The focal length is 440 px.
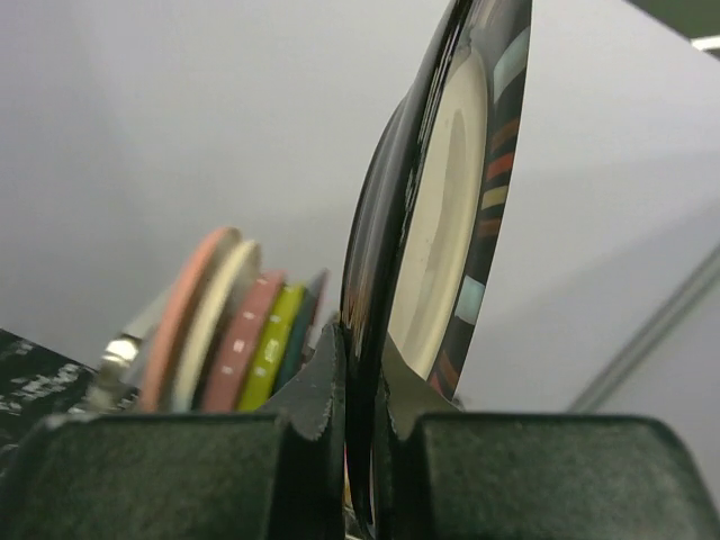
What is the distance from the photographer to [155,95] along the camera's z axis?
619 mm

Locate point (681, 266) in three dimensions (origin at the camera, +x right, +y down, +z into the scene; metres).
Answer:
(0.479, -0.013, 0.659)

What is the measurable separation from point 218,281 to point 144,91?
1.349 ft

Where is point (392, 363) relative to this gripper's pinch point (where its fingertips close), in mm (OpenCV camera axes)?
(8, 1, -46)

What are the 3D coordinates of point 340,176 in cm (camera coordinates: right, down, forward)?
(-3.6, -14.8, 65.9)

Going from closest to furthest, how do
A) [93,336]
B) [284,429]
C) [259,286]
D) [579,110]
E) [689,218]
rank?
[284,429]
[259,286]
[579,110]
[689,218]
[93,336]

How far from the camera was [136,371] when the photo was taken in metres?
0.345

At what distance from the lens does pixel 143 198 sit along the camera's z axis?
0.684m

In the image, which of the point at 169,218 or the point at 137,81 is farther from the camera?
the point at 169,218

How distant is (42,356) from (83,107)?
0.461 metres

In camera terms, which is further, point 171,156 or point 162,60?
point 171,156

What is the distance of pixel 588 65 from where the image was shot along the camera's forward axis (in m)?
0.552

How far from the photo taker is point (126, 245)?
2.363ft

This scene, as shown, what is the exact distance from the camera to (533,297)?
69.7cm

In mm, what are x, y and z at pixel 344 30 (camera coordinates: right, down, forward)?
(-26, -324, 581)

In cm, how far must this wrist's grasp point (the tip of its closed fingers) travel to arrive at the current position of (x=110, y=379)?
30.6

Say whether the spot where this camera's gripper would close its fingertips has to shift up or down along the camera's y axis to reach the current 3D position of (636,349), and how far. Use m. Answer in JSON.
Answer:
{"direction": "down", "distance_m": 0.099}

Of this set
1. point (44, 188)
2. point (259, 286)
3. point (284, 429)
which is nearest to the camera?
point (284, 429)

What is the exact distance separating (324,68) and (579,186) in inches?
15.41

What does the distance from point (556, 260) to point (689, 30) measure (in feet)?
1.118

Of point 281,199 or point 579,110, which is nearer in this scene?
point 579,110

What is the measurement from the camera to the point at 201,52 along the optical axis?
59.4 cm

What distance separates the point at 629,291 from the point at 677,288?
7.2cm

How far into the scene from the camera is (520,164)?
1.999ft

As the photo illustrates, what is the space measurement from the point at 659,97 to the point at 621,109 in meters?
0.047

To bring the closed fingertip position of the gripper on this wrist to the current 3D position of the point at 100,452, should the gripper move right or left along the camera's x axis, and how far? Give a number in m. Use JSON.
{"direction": "left", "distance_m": 0.018}

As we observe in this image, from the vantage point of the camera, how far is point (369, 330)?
0.318 feet
